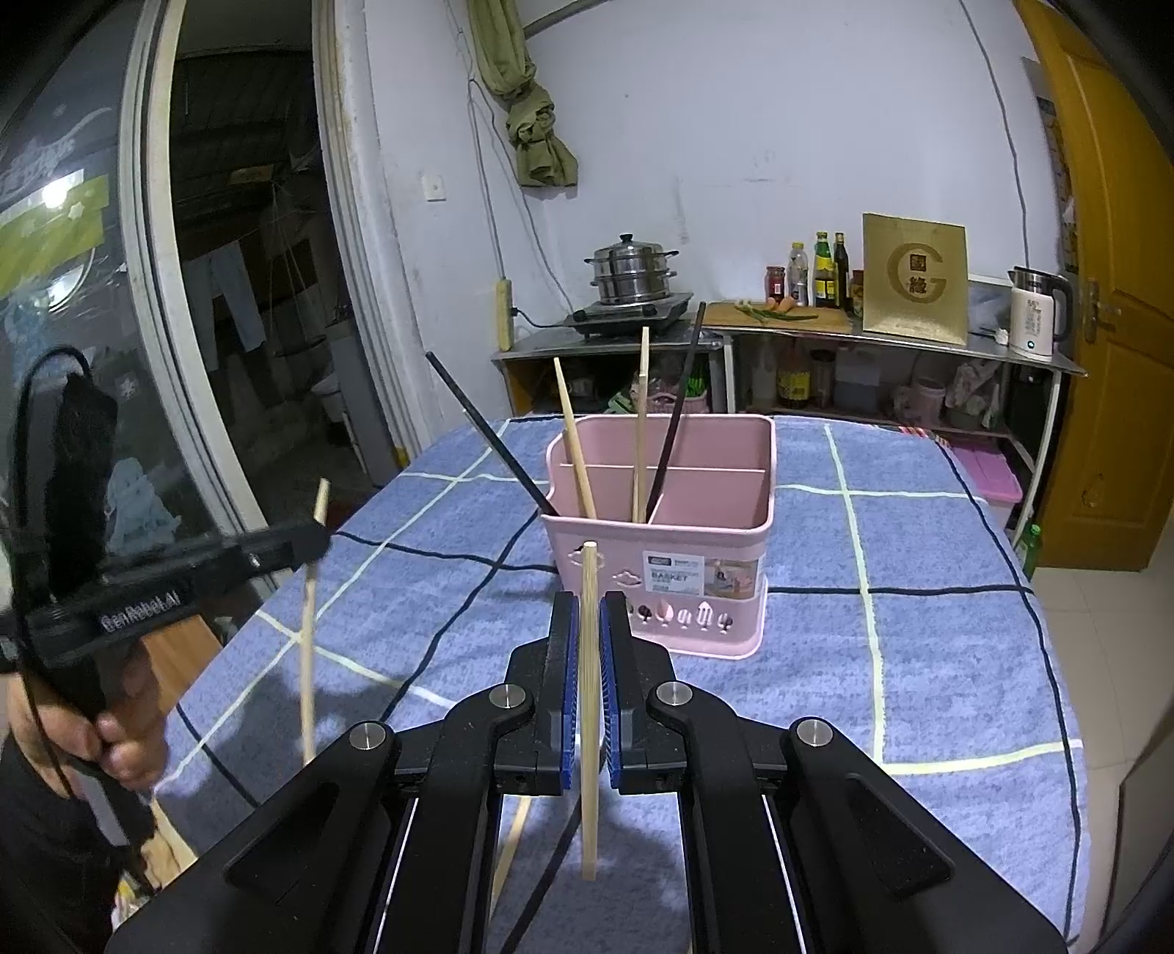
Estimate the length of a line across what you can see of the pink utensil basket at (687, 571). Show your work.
Physical span ≈ 13.6 cm
Edge pixels: (545, 526), (766, 538)
Apparent span = √((766 - 545)² + (538 - 526)²) = 221 px
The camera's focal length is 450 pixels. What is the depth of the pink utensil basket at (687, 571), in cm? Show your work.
Depth = focal length × physical span / apparent span = 450 × 13.6 / 221 = 27.7 cm
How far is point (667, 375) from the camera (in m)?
1.293
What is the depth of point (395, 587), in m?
0.415
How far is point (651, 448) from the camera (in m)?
0.331
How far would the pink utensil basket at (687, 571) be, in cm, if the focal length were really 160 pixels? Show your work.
Depth = focal length × physical span / apparent span = 160 × 13.6 / 221 = 9.8 cm
